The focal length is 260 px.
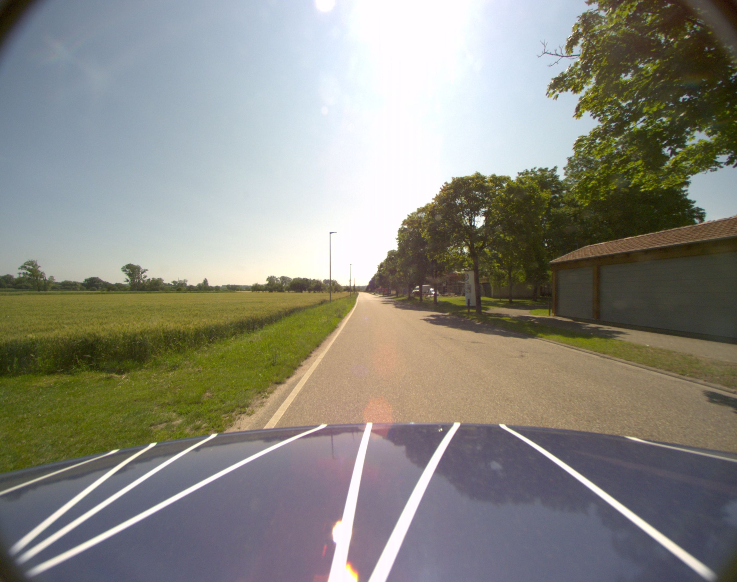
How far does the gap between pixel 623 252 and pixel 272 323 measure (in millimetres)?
15908

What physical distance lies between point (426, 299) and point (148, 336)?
37176 millimetres

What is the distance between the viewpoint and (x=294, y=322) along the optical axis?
1202cm

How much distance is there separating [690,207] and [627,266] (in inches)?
1196

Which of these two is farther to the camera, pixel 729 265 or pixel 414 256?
pixel 414 256

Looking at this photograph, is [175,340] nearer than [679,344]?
Yes

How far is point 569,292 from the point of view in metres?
14.2

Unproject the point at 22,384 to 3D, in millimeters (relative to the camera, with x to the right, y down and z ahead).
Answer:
(-6583, 1714, 4903)

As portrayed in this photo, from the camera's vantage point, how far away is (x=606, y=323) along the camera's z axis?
1192cm

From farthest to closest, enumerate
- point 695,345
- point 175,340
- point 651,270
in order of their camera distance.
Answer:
point 651,270 → point 695,345 → point 175,340

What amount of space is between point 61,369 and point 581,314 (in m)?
19.0

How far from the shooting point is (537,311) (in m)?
19.5

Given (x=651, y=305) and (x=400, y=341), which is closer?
(x=400, y=341)

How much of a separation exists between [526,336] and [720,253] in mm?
5947

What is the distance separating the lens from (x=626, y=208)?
977 inches

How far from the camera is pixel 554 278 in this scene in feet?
49.5

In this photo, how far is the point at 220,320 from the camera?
9454mm

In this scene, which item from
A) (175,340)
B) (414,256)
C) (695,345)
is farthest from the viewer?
(414,256)

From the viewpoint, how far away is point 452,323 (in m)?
13.2

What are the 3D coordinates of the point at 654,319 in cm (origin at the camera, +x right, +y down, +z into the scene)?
(1092, 97, 991)

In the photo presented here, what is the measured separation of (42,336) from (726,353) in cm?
1781

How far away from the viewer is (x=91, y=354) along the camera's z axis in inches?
215

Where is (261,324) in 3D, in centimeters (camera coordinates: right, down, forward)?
(-447, 127, 1070)
